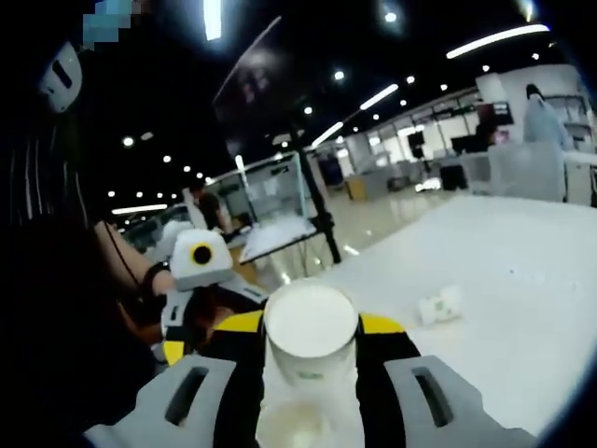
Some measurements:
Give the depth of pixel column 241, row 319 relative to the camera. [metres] Pixel column 241, row 319 sits about 0.09 metres away.
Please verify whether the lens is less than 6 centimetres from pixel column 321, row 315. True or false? False
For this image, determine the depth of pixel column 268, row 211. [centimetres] It's roughly 560 centimetres from the lens.
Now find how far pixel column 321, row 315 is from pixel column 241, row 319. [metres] ~0.04 metres
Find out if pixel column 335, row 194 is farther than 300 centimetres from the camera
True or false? True
